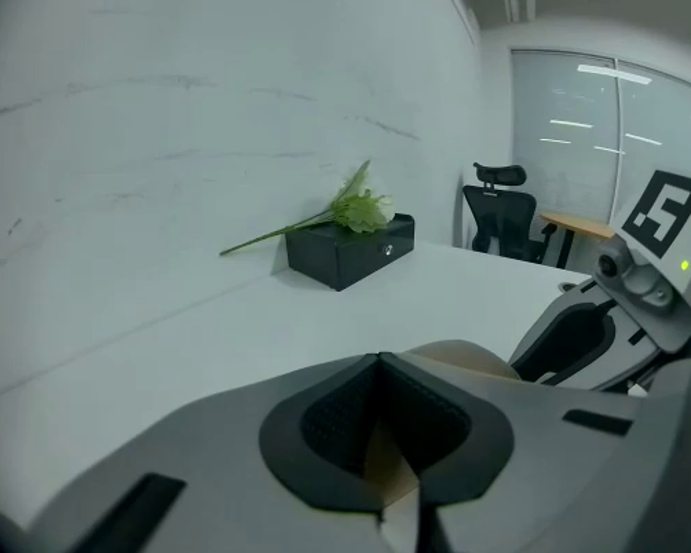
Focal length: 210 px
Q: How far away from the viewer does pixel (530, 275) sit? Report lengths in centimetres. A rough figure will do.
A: Approximately 32 centimetres.
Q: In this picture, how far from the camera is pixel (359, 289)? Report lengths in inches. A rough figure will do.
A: Approximately 13 inches.
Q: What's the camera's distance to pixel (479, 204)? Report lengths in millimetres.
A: Approximately 1164 millimetres.
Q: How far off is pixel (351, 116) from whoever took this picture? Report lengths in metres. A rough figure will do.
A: Approximately 0.38 metres.
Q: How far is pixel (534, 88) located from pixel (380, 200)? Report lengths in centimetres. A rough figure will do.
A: Approximately 254 centimetres.
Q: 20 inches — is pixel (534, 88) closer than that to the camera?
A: Nope.
